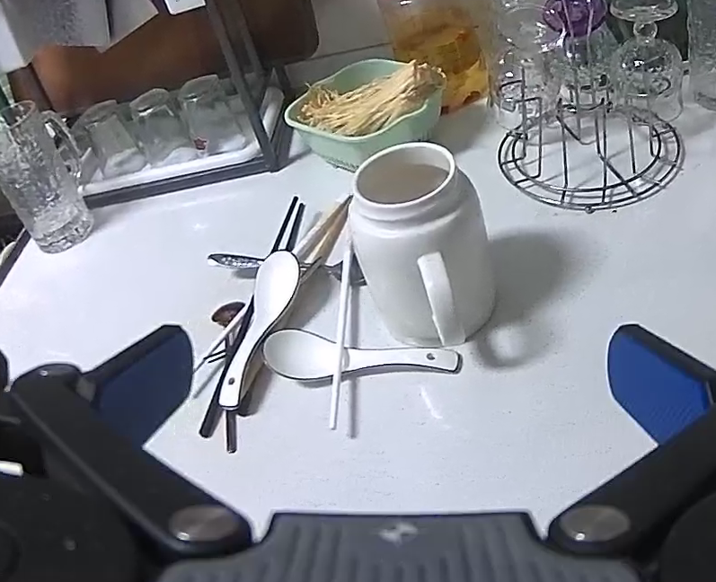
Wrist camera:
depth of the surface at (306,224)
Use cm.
It's about 60.8 cm away.
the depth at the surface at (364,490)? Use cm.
About 39.7 cm.
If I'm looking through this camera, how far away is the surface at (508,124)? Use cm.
Its depth is about 63.3 cm.
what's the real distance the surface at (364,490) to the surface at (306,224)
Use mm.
My estimate is 285 mm.
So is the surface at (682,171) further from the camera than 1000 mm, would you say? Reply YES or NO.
NO
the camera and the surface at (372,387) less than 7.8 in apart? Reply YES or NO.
NO
